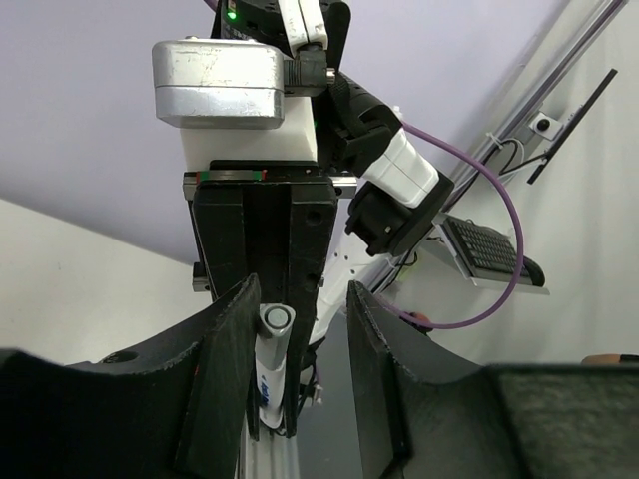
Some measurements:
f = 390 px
Depth reading at the surface at (599, 307)? Reply in plain English.
Its depth is about 53.4in.
What depth does the camera see the surface at (528, 170) at? Reply in plain English.
Estimated at 28.1in.
Say the depth of the surface at (66, 123). Reply in plain English.
27.3in from the camera.
What distance is the surface at (174, 174) from the camera at? Reply in plain English.
Looks like 30.5in.
